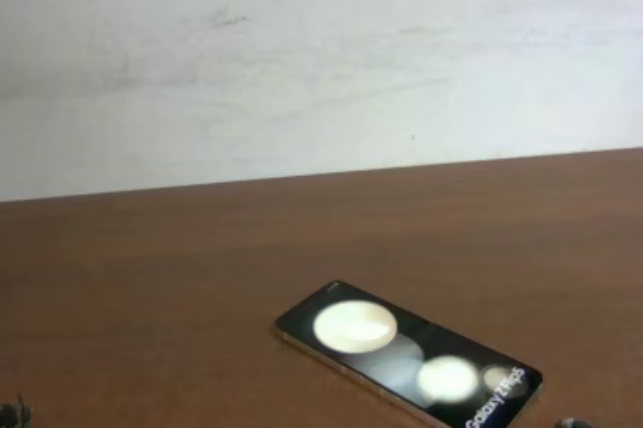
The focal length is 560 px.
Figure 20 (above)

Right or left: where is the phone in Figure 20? right
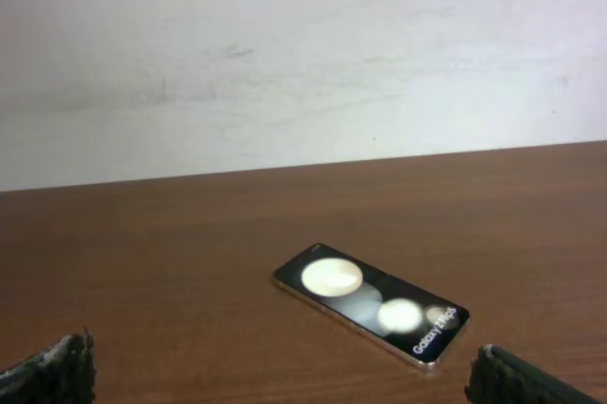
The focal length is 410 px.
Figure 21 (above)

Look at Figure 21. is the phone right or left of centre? right
